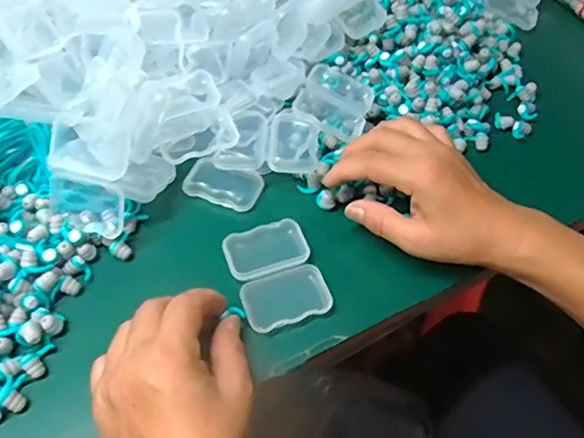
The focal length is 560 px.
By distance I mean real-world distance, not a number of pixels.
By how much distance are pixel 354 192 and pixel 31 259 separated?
0.742 feet

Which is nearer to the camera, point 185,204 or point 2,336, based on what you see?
point 2,336

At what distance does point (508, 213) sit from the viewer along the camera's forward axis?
0.35 meters

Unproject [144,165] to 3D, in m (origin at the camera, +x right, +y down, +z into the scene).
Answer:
(-0.105, -0.038, 0.404)

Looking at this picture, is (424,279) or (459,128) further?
(459,128)

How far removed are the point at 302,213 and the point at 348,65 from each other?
14.6cm

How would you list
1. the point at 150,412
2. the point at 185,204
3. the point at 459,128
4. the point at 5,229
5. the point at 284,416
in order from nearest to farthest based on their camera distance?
1. the point at 150,412
2. the point at 5,229
3. the point at 185,204
4. the point at 459,128
5. the point at 284,416

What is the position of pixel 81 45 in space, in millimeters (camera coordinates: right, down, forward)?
(-158, -131, 429)

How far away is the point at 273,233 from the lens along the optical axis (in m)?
0.40

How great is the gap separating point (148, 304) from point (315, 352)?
0.11 meters

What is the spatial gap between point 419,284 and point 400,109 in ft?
0.53

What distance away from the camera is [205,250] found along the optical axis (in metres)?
0.42

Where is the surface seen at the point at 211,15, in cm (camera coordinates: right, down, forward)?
(-6.2, -15.8, 43.6)

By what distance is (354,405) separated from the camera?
790mm

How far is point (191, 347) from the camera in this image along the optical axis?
29.4cm

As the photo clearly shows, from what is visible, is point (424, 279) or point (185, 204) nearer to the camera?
point (424, 279)

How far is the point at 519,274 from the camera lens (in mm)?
353

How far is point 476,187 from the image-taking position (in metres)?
0.36

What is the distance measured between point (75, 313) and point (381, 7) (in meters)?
0.34

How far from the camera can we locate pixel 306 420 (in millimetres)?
780

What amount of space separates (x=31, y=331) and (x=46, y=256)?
0.167 feet

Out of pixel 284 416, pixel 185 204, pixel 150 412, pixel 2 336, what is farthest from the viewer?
pixel 284 416

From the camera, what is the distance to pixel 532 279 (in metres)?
0.35
